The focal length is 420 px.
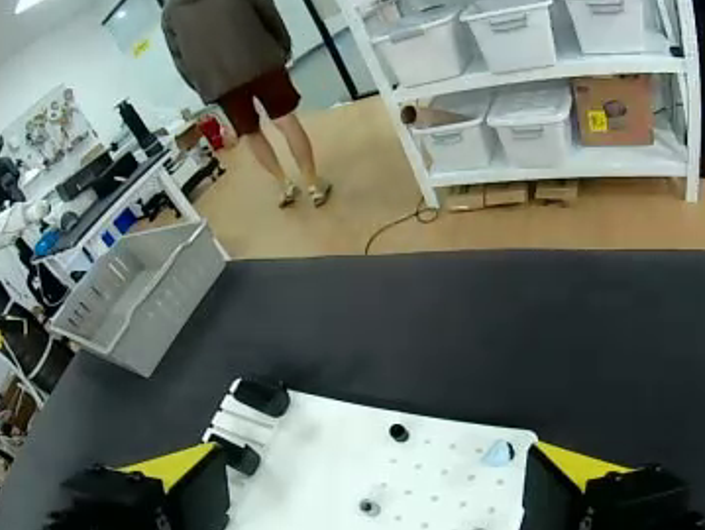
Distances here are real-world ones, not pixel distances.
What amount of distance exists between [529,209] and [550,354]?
1.444 meters

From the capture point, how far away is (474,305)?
1.163 ft

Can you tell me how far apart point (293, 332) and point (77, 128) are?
188.18 inches

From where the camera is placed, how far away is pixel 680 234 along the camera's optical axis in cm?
113.4

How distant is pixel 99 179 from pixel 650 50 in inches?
97.33

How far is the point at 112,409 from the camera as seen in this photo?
1.614ft

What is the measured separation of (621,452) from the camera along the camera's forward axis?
0.669 feet

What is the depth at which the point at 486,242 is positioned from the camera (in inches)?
61.02

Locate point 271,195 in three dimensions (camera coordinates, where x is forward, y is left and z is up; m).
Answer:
(2.808, 0.556, 0.484)

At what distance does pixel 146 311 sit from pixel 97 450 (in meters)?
0.206

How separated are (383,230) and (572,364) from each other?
1.651 m

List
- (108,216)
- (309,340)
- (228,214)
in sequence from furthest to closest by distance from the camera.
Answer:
(228,214)
(108,216)
(309,340)

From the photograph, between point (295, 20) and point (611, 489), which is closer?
point (611, 489)

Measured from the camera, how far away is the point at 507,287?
1.157ft

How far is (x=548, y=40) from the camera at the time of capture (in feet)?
3.528

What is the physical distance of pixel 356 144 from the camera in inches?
111.07

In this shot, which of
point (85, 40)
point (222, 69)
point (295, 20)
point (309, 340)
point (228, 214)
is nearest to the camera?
point (309, 340)

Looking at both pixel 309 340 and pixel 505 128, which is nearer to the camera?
pixel 309 340

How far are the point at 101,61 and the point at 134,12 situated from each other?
0.710m

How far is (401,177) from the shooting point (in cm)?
220.0

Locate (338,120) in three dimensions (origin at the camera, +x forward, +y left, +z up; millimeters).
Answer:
(3388, 131, 1228)

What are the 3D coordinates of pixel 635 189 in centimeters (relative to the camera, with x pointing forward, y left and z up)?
(138.7, -113.2, 33.8)
